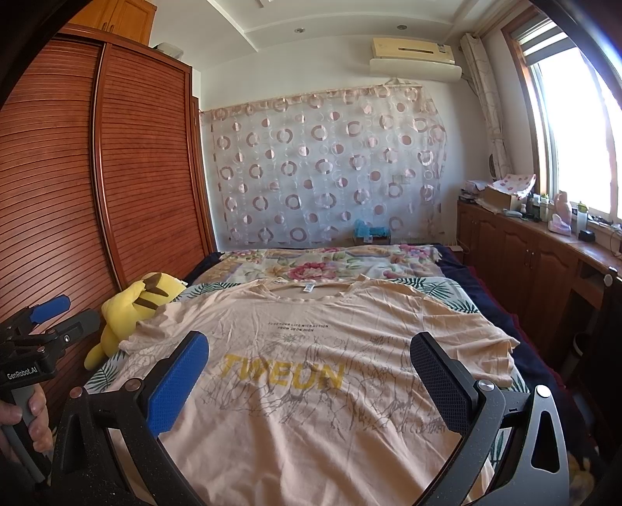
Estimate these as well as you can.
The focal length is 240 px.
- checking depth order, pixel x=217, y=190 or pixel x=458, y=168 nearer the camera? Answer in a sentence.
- Weighing pixel x=217, y=190 against pixel x=458, y=168 for camera distance, the nearer is pixel x=458, y=168.
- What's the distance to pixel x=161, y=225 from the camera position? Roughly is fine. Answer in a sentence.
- The z-distance from the camera to pixel x=161, y=225 is 1.0 m.
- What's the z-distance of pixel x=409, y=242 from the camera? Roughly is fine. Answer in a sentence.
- Pixel x=409, y=242 has a depth from the camera of 2.1 m.
